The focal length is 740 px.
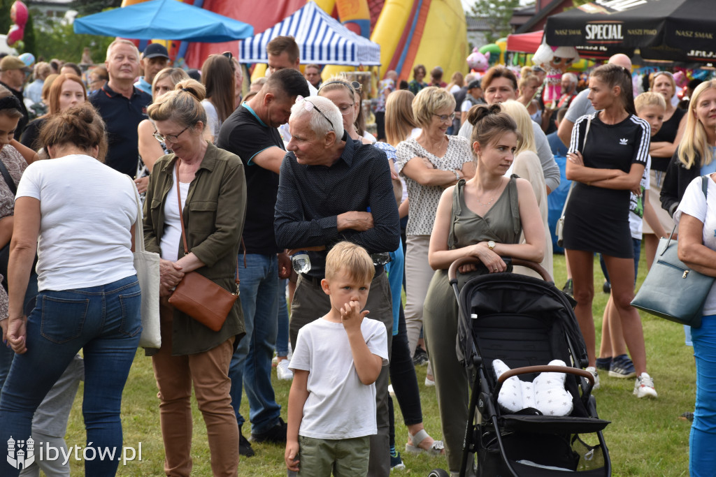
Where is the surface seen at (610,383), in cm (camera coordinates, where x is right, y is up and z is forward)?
(202, -117, 591)

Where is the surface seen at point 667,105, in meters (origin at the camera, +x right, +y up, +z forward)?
(3.48, 1.49, 8.27)

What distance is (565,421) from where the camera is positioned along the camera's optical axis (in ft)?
9.66

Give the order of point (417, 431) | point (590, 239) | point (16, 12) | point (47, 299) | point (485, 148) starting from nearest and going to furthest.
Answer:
point (47, 299)
point (485, 148)
point (417, 431)
point (590, 239)
point (16, 12)

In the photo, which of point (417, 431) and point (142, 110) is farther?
point (142, 110)

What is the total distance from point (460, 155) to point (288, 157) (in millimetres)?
1970

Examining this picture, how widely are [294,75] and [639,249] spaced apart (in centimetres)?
440

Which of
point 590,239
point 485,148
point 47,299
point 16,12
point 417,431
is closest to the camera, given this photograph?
point 47,299

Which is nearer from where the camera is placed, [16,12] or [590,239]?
[590,239]

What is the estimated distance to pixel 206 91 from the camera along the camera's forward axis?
5.38m

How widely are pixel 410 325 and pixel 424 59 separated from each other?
2588cm

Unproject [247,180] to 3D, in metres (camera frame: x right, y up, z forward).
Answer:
(-0.65, 0.34, 4.33)

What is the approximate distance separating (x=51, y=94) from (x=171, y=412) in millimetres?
2723

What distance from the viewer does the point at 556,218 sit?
34.3 ft

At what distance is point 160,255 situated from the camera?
12.4 feet

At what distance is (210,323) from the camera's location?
3.61m

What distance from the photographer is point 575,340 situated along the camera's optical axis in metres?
3.39

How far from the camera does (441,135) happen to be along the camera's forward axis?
516 cm

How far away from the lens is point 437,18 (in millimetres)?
30312

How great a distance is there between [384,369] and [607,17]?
7.51 metres

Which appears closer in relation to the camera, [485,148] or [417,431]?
[485,148]

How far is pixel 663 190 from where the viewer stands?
4629 millimetres

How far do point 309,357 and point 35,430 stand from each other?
4.90 ft
